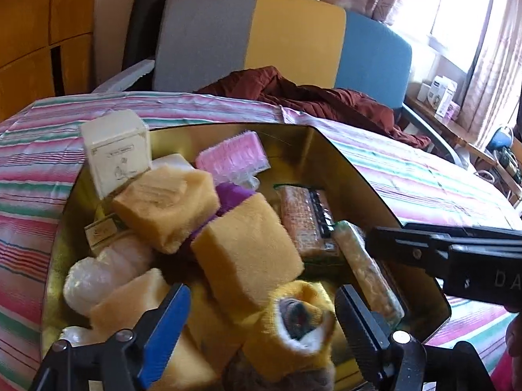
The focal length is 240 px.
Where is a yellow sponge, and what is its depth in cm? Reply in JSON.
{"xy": [246, 254], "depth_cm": 14.3}
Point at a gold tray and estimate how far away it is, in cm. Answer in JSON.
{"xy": [301, 156], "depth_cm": 32.7}
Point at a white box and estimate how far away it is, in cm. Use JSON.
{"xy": [117, 149], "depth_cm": 14.8}
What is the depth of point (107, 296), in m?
0.120
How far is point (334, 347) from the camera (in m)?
0.165
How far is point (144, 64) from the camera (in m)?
0.712
